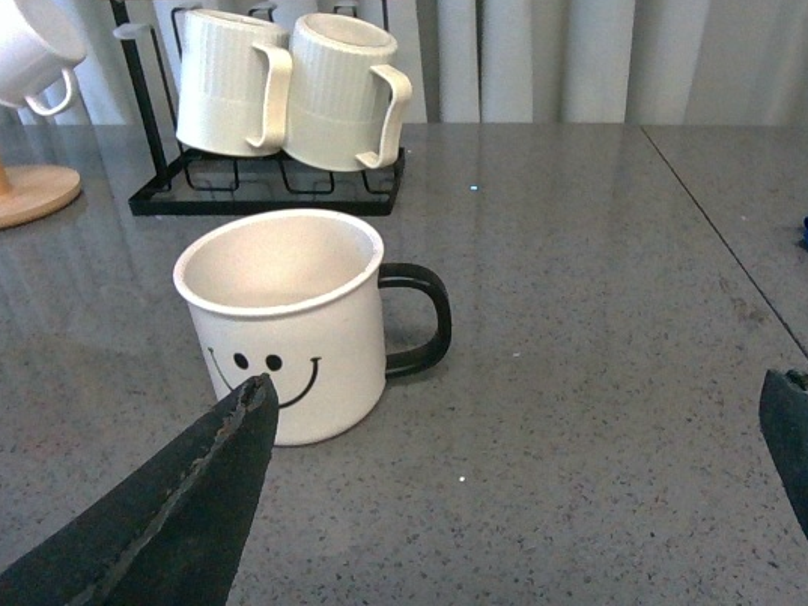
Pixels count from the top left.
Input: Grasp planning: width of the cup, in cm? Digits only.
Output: 11.3
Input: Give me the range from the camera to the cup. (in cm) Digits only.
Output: 24.8
